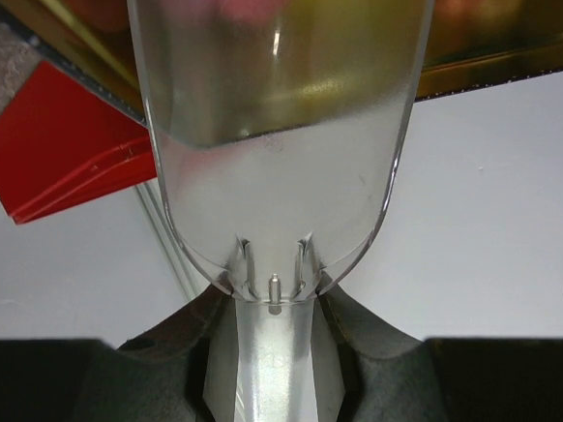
range to the scoop near (x=277, y=177) (m): 0.09
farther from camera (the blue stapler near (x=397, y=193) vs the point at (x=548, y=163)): no blue stapler in view
